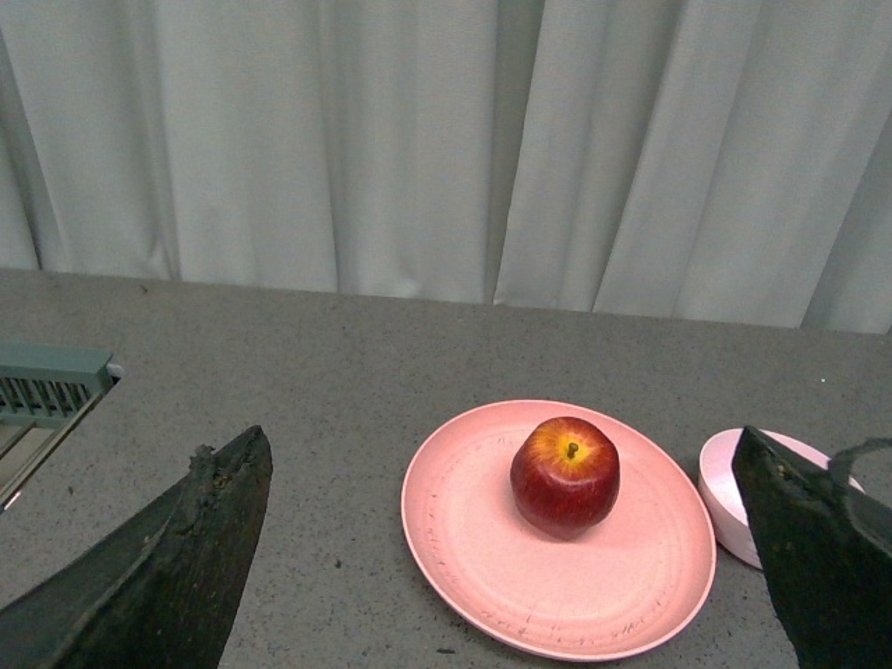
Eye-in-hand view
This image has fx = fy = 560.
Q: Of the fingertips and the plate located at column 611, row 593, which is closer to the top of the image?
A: the fingertips
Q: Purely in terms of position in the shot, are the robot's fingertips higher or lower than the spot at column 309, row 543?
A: higher
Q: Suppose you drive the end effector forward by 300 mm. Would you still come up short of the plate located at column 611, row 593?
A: no
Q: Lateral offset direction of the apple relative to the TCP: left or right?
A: right
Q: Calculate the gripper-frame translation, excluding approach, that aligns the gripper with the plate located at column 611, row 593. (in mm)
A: right 105 mm, down 273 mm
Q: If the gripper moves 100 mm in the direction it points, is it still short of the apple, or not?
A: yes
